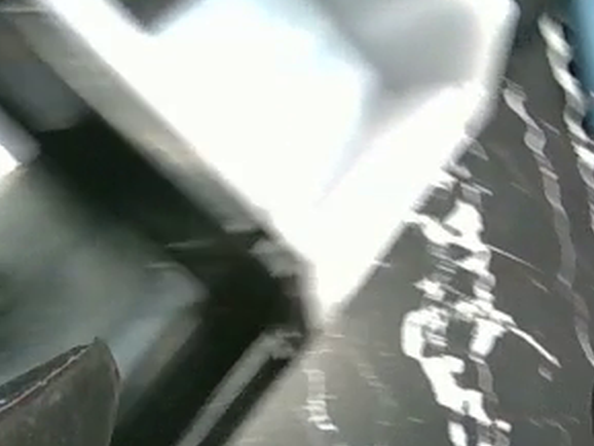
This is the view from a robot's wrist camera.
Q1. Does point x=77, y=305 sit beyond the 20 inches mark from the camera? (Y/N)
A1. N

Q2. What's the 3D distance point x=529, y=210 to point x=251, y=192? Answer in inches.
A2. 7.7

Q3. Is the distance from the camera to point x=274, y=303 greater than the distance to point x=529, y=210? (Y/N)
A3. N

Q4. Give the depth of point x=586, y=5 relative to the camera. Answer in inches.
A4. 15.1

Q5. depth from camera for point x=549, y=216
Answer in inches.
A5. 15.3

Q6. Quick one: depth of point x=539, y=79? Answer in inches.
A6. 15.3

Q7. Can you tell if point x=251, y=192 is more than 16 inches away from the camera? (Y/N)
A7. N

